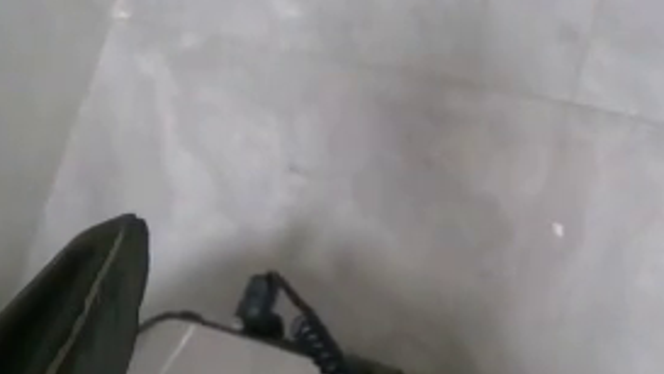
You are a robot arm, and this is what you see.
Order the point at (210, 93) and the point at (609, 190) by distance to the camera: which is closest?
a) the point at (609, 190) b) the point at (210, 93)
a) the point at (609, 190)
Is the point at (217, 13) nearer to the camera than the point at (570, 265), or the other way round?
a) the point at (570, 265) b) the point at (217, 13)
a) the point at (570, 265)
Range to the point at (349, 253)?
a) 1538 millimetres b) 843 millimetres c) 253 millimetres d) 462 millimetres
b) 843 millimetres
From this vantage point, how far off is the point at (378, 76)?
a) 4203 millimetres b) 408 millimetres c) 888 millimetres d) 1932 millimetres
c) 888 millimetres
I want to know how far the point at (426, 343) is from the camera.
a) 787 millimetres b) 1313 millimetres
a) 787 millimetres
